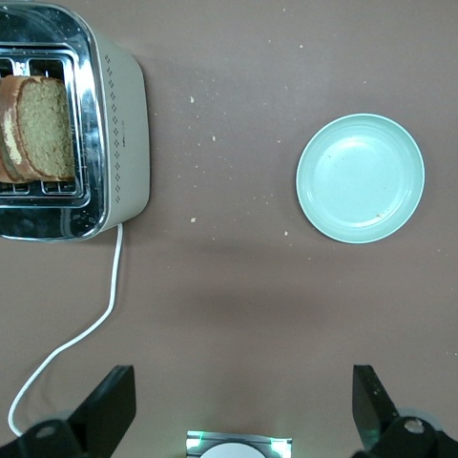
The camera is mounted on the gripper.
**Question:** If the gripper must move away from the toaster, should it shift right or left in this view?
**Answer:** Right.

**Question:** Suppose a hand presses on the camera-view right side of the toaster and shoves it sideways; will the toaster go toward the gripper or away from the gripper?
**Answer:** Away from the gripper.

